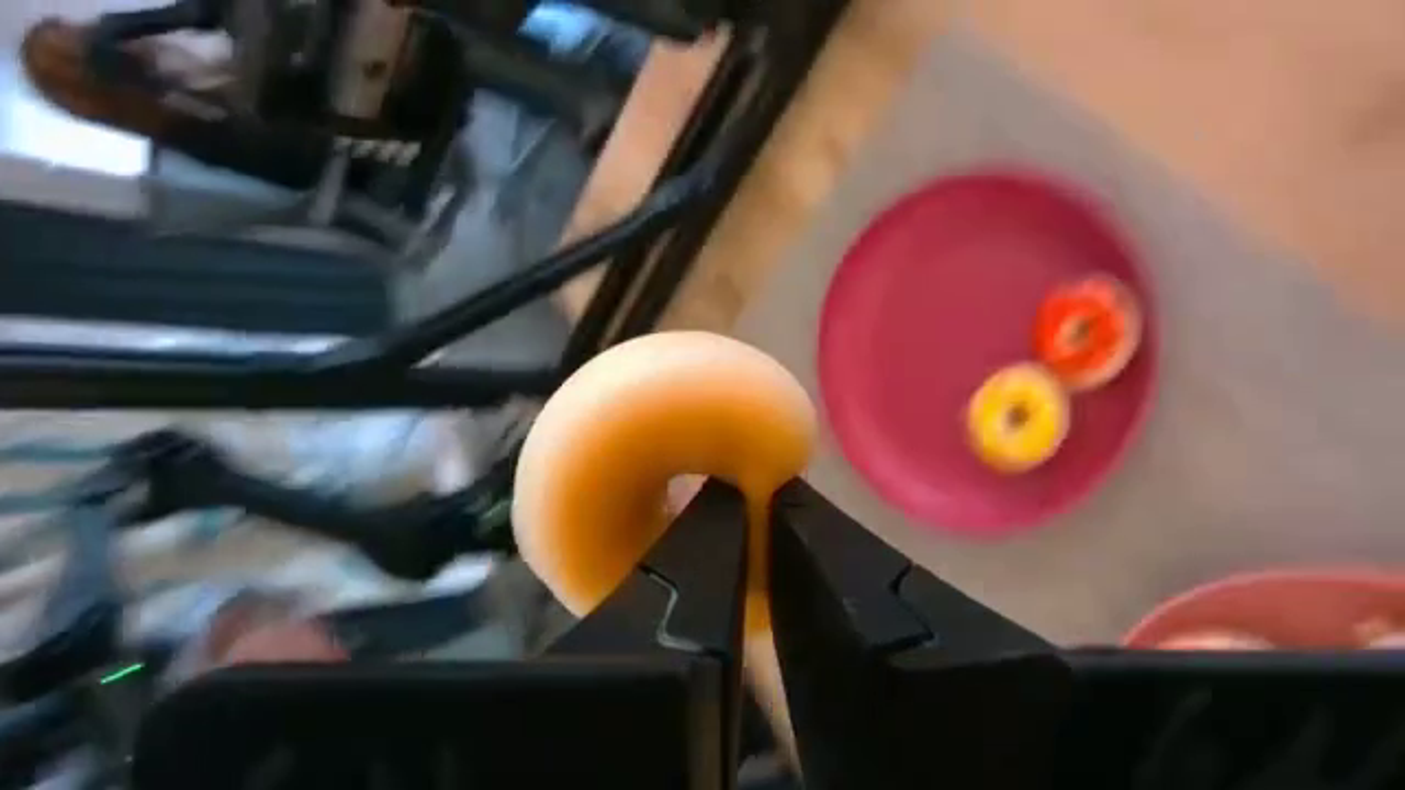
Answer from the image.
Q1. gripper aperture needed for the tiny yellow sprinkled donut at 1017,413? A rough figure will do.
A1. I'd estimate 6 centimetres.

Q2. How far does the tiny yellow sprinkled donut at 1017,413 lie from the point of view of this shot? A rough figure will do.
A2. I'd estimate 37 centimetres.

